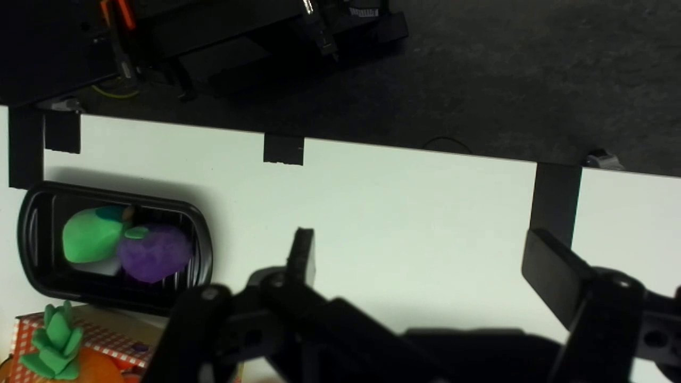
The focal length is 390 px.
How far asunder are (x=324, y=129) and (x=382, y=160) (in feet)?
2.73

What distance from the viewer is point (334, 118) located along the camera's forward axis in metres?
1.26

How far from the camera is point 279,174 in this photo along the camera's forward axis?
482mm

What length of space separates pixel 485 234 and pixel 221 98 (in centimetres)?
106.9

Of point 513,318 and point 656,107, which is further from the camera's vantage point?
point 656,107

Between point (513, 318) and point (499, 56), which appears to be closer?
point (513, 318)

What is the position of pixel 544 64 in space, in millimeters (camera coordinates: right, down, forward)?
(601, -386, 1168)

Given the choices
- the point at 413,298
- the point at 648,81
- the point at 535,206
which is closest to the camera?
the point at 535,206

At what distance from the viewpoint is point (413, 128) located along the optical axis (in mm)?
1242

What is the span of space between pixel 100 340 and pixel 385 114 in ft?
3.27

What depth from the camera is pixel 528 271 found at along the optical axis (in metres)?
0.16

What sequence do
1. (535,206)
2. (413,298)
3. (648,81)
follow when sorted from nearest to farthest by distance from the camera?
(535,206) < (413,298) < (648,81)

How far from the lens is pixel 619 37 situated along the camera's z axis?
1133 mm

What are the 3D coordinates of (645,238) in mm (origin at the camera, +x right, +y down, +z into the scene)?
(347, 52, 449)

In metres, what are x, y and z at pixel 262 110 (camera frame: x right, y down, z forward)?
(-0.266, -0.273, 1.287)

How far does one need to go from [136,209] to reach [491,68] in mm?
1077

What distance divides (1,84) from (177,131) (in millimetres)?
227

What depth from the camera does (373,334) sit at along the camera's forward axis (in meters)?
0.09

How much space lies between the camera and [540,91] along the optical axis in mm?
1181

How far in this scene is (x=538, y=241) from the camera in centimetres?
14.7

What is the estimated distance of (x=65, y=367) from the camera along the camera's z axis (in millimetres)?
395

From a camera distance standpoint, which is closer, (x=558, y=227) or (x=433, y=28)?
(x=558, y=227)

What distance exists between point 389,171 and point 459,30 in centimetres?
90.2
